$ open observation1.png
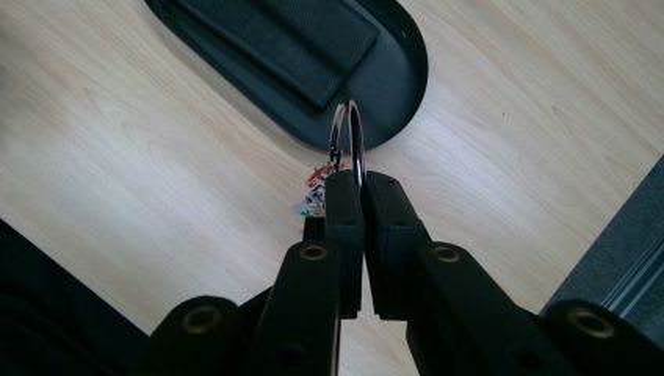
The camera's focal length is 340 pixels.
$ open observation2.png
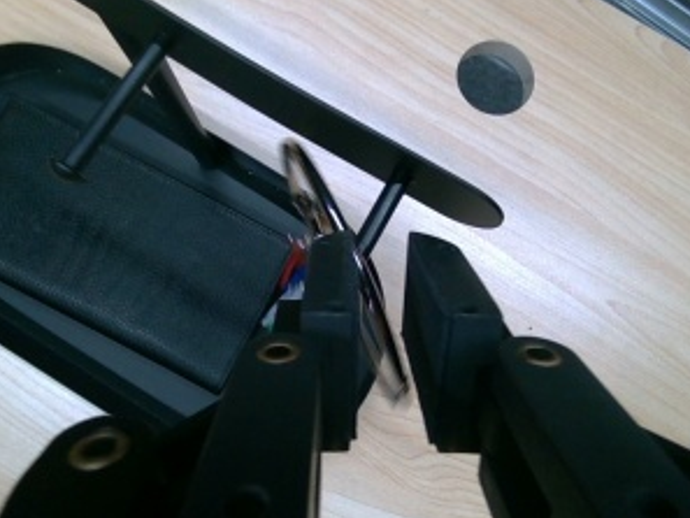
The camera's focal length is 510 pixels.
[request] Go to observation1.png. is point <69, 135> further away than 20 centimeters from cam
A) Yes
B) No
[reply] A)
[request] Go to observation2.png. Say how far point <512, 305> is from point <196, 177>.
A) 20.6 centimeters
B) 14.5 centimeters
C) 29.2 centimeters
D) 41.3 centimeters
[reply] A)
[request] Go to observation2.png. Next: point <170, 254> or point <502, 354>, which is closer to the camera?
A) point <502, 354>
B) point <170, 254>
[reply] A)
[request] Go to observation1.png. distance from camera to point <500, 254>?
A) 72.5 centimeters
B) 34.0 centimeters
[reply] B)
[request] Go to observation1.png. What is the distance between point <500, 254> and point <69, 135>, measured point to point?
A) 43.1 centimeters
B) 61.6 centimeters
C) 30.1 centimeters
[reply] A)
